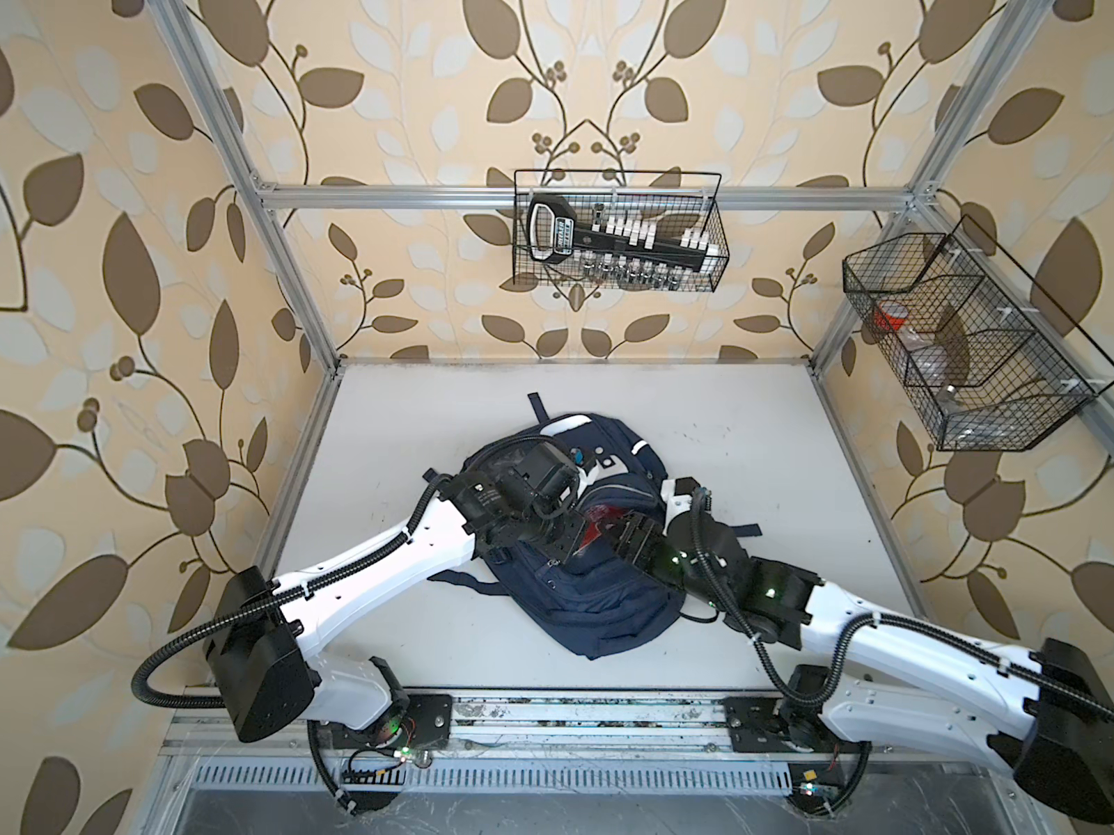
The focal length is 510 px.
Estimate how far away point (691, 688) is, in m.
0.78
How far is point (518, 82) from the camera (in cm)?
81.4
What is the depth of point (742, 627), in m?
0.55
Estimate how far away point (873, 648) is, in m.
0.49
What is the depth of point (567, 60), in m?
0.79
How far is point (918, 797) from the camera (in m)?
0.70
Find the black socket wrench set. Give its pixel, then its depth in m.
(597, 242), 0.865 m
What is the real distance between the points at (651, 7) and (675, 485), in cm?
68.8
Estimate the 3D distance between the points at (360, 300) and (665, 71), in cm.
74.6
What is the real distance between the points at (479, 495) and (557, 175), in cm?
64.7
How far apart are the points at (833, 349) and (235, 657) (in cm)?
126.7
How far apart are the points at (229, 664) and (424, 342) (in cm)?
86.7
